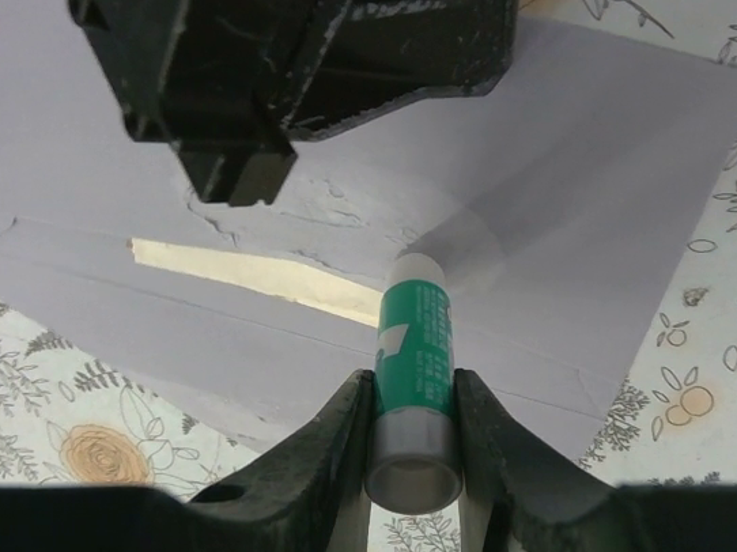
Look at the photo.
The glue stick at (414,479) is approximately 1.7 centimetres in width.
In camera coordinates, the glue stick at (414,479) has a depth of 11.4 centimetres.
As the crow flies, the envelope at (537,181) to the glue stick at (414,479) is 9.1 centimetres.
